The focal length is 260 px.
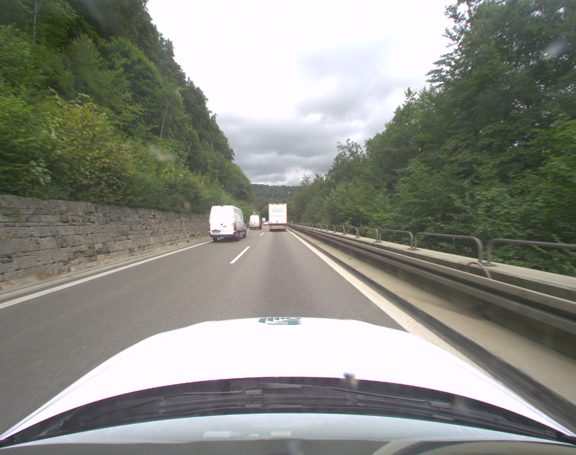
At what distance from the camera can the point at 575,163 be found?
8102 millimetres

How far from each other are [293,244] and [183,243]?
739 centimetres

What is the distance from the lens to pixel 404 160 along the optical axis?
34.7 metres

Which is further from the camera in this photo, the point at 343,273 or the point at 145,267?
the point at 145,267

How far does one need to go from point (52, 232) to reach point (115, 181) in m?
4.47

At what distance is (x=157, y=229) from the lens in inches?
556

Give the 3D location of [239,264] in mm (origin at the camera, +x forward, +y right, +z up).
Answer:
(9096, -1715, -1287)

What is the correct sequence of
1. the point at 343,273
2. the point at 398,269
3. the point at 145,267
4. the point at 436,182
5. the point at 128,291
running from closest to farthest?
the point at 128,291, the point at 398,269, the point at 343,273, the point at 145,267, the point at 436,182

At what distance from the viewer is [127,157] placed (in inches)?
396

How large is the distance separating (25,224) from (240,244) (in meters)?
11.3

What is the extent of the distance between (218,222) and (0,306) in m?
12.6

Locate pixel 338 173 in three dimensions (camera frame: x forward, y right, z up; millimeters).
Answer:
(65869, 12582, 13471)

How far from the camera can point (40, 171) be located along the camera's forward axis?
23.4ft

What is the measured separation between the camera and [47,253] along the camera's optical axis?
702cm

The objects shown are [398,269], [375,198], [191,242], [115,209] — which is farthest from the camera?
[375,198]

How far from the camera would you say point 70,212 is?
26.9 ft

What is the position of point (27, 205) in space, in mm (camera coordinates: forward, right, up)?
(6731, -7104, 587)

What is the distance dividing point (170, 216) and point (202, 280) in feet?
37.0

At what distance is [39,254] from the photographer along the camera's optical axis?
22.2 ft

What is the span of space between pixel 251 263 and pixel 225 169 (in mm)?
72811

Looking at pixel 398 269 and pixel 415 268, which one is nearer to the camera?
pixel 415 268

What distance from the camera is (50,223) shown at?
737 cm

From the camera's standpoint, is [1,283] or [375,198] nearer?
[1,283]
